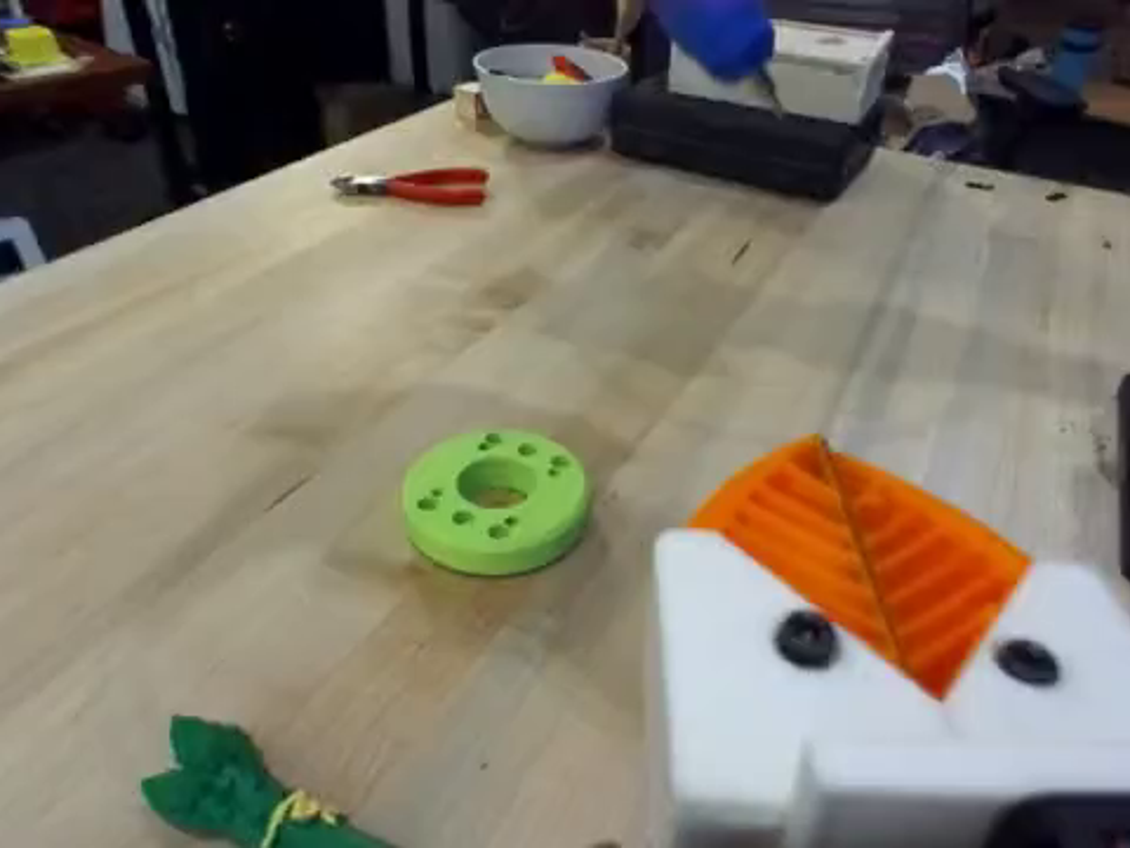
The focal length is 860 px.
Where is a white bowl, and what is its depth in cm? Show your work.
Location: (552, 88)
Endpoints: (481, 95), (613, 95)
Size in the image = 613 - 481 = 132 px
Actual size ~ 12.8 cm
Distance = focal length * actual size / size in the image = 860 * 12.8 / 132 = 83.4 cm
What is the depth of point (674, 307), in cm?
60.4
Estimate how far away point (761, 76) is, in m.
0.777
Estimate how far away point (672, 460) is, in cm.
46.3
